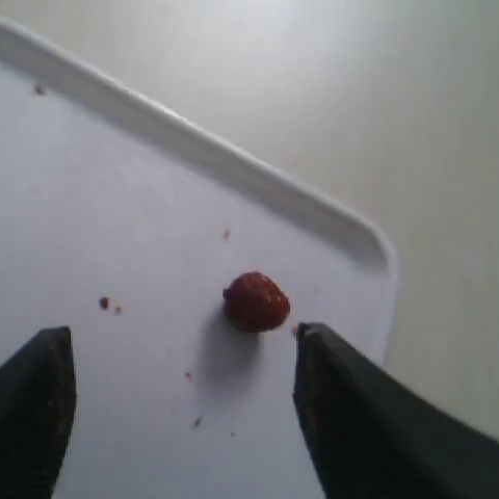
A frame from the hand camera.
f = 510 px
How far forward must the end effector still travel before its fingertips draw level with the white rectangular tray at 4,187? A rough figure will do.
About 0.12 meters

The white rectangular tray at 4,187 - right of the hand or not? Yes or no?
No

